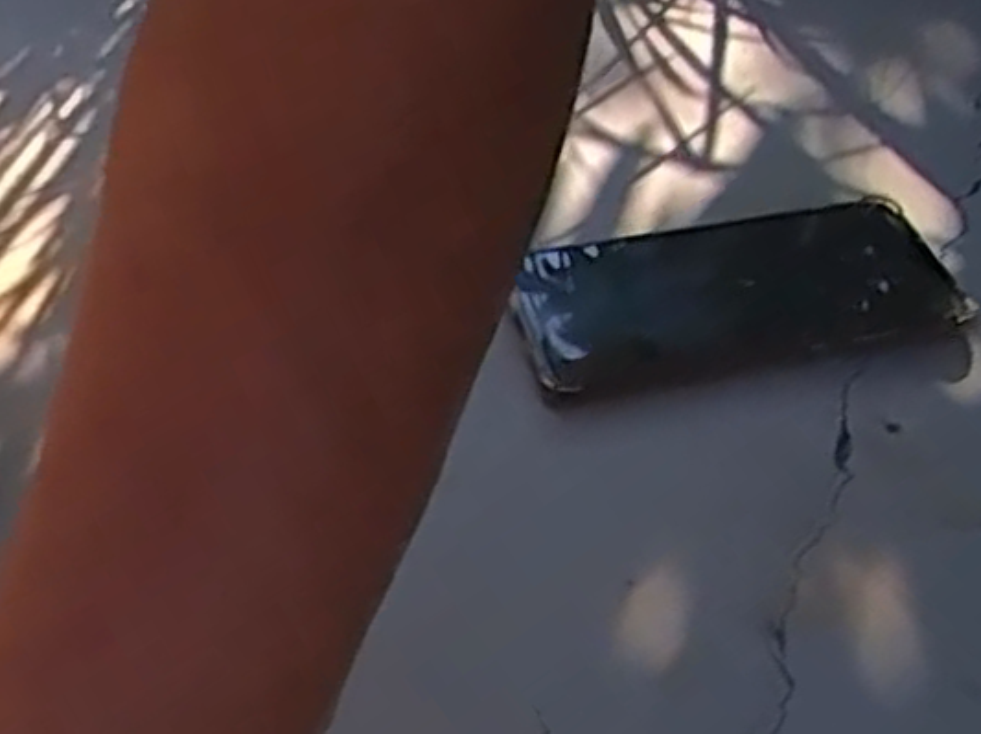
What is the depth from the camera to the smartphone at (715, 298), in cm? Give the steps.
Edges: (520, 333), (945, 266)
Actual size across the line of sight: about 15.8 cm
Apparent size = sqrt((945 - 520)^2 + (333 - 266)^2) = 430 px
Focal length: about 1300 px
Depth = focal length * actual size / apparent size = 1300 * 15.8 / 430 = 47.8 cm
